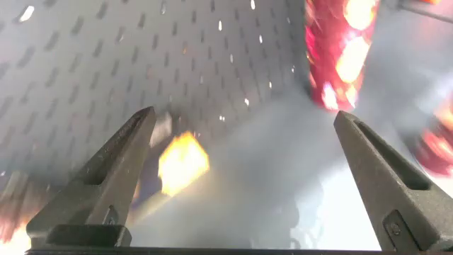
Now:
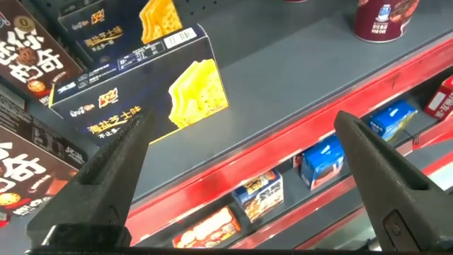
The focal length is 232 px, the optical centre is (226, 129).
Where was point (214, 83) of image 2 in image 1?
out of view
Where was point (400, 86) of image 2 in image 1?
out of view
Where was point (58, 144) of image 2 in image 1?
out of view
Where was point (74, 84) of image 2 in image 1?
out of view
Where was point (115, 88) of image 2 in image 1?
out of view
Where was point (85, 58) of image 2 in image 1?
hidden
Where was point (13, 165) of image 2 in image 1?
out of view
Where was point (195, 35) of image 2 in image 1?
out of view
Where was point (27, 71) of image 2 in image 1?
out of view
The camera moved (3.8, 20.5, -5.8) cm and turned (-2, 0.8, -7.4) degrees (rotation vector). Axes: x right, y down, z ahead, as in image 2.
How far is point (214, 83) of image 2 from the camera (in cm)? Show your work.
Match in image 1: out of view, so can't triangulate
Depth by eye ≈ 26.8 cm
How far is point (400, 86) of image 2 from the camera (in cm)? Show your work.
Match in image 1: out of view, so can't triangulate
Depth by eye ≈ 31.1 cm
